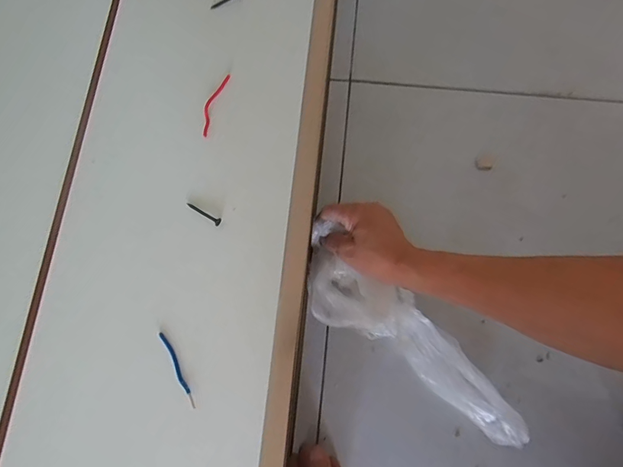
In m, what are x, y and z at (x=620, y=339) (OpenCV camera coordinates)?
(0.222, 0.076, 0.321)

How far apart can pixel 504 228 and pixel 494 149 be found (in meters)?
0.11

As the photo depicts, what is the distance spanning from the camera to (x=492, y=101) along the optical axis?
61.7 centimetres

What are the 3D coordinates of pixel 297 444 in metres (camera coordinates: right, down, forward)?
(-0.017, 0.254, 0.502)

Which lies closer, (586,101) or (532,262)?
(532,262)

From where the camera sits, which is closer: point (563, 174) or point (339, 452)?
point (339, 452)

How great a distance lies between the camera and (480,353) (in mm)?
529

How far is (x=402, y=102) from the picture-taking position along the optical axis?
617mm

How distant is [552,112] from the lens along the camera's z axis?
0.62 m

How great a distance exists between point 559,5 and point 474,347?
22.69 inches

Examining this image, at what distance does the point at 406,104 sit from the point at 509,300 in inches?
13.79

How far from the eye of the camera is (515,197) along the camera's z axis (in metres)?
0.58

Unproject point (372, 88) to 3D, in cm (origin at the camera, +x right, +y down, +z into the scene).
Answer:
(8.9, -21.2, 61.9)

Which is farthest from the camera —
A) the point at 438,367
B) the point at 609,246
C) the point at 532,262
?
the point at 609,246

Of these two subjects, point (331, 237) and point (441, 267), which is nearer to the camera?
point (441, 267)

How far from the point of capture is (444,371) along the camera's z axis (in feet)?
1.60

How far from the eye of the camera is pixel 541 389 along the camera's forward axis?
0.52m

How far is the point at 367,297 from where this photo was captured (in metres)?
0.49

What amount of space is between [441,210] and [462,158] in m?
0.08

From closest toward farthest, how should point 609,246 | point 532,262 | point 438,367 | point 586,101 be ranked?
point 532,262, point 438,367, point 609,246, point 586,101

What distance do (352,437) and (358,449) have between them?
1.4cm

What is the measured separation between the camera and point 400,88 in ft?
2.04

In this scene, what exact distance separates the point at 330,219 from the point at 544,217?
0.29 meters
